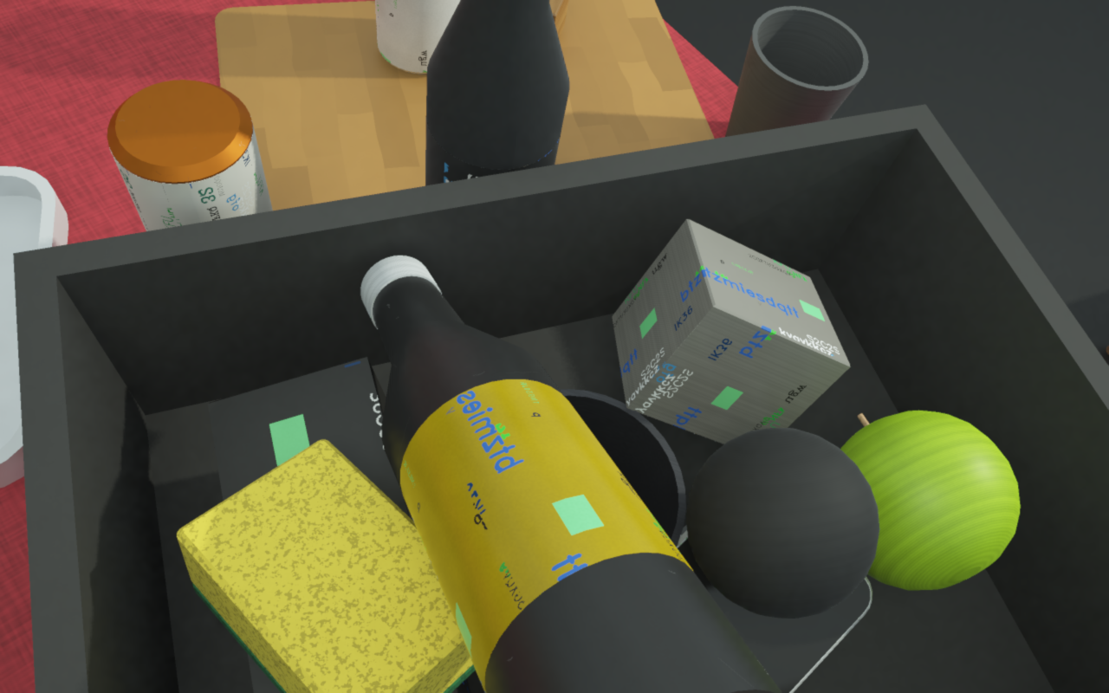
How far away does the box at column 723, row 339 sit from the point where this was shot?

I'd say 33.4 cm.

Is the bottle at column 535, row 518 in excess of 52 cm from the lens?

No

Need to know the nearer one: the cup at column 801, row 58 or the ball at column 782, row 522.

Closer: the ball

